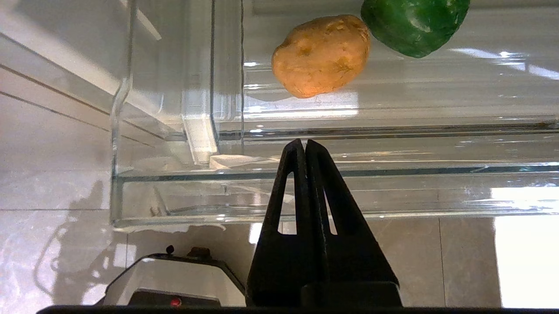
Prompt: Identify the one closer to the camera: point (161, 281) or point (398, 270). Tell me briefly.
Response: Point (161, 281), it seems.

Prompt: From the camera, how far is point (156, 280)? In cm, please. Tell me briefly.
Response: Maybe 87.1 cm.

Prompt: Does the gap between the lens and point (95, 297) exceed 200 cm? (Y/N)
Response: N.

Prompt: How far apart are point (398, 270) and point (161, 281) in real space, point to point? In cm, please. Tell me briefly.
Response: Close to 85.6 cm.

